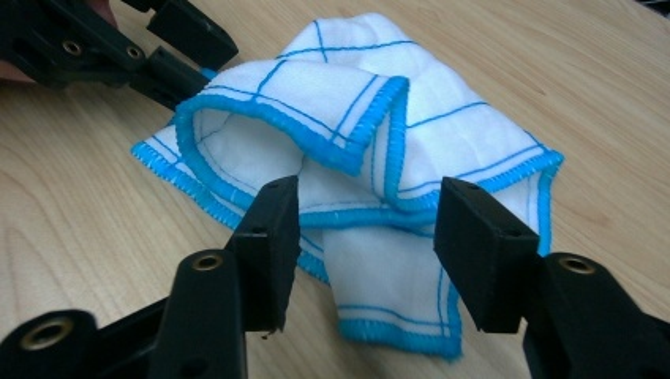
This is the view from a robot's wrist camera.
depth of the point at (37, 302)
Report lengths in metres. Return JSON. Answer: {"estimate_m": 0.127}
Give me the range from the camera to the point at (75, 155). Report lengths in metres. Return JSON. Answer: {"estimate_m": 0.162}
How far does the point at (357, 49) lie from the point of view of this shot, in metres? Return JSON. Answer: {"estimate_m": 0.180}
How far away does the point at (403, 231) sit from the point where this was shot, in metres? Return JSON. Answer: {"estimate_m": 0.143}
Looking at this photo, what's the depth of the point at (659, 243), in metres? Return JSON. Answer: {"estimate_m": 0.175}
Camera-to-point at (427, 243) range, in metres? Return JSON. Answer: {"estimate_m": 0.142}
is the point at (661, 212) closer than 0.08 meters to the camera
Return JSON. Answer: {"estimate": false}
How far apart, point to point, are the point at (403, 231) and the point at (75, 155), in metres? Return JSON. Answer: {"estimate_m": 0.157}
